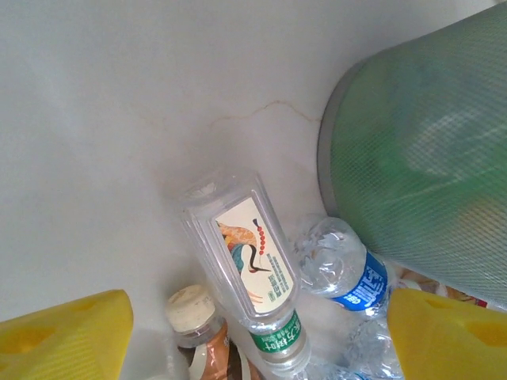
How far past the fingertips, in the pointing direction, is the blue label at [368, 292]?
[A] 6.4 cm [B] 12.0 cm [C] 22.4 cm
[B] 12.0 cm

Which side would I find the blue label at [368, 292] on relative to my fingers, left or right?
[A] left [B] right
[B] right

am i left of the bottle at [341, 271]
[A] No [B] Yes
[B] Yes

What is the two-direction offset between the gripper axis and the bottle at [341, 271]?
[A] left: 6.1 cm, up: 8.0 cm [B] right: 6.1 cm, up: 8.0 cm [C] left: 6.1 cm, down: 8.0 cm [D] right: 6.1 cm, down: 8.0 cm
[D] right: 6.1 cm, down: 8.0 cm

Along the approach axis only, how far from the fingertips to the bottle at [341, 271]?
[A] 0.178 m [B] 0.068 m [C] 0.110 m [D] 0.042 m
[C] 0.110 m

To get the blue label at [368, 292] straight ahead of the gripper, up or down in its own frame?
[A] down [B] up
[A] down

